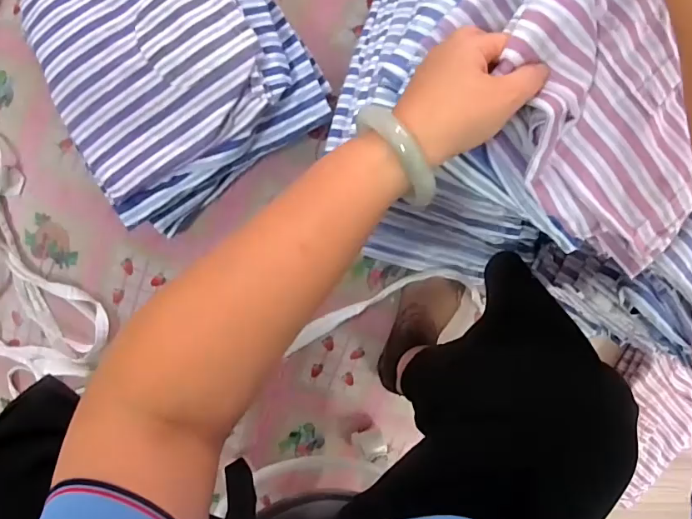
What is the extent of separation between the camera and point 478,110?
0.906 ft

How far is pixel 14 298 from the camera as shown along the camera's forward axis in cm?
60.6

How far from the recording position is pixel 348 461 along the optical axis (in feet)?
2.418

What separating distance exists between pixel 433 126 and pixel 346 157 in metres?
0.051

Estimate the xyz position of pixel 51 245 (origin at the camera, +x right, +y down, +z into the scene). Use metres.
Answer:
(-0.402, -0.014, 0.609)

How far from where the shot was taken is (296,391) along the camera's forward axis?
72.6 centimetres

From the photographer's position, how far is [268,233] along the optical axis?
26.3 centimetres

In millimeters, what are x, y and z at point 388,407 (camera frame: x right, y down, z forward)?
(59, 224, 753)

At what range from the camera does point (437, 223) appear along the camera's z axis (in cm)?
61.6

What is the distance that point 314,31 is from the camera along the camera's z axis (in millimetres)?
613

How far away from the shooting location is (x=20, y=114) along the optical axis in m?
0.556

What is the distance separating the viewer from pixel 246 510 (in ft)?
1.542

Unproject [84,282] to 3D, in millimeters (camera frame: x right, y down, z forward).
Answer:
(-354, 34, 621)
